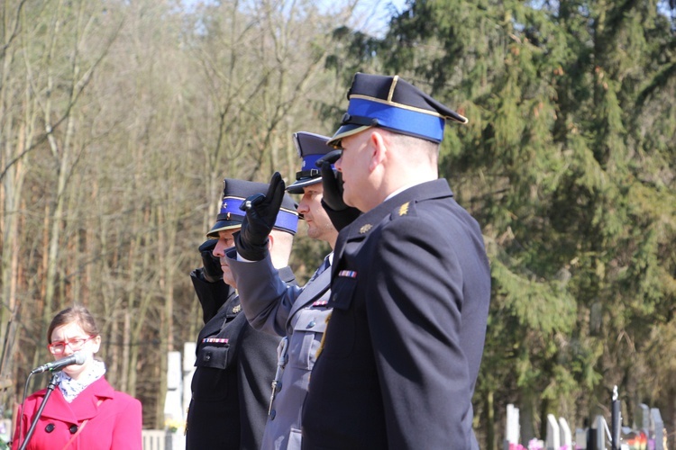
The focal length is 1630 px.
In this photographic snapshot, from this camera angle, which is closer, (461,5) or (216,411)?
(216,411)

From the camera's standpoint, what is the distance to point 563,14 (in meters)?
27.9

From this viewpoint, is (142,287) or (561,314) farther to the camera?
(142,287)

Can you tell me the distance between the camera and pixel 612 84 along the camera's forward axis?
26.2 m

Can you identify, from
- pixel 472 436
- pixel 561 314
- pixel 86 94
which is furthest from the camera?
pixel 86 94

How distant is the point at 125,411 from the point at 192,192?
94.2 ft

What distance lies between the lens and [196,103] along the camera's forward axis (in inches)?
1490

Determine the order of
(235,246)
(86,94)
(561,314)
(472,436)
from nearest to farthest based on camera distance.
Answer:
(472,436)
(235,246)
(561,314)
(86,94)

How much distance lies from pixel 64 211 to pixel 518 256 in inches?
389

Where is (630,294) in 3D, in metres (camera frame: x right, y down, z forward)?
(4.36, 1.04, 24.32)

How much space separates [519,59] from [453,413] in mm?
22329

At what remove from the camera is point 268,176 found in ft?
99.4

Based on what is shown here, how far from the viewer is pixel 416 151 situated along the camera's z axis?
393cm

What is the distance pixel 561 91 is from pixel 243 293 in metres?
22.0

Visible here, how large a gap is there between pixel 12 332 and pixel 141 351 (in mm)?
30179

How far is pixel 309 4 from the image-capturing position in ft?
97.2

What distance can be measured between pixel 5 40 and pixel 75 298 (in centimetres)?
1149

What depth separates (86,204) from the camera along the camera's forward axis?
3242 cm

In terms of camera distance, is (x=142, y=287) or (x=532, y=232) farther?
(x=142, y=287)

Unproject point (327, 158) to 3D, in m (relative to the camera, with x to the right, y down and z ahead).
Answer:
(-0.03, -0.19, 4.67)

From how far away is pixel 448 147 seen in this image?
25.1 metres

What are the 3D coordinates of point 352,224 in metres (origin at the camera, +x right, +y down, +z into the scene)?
(0.04, 0.00, 3.95)

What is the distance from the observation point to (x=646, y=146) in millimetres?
26330
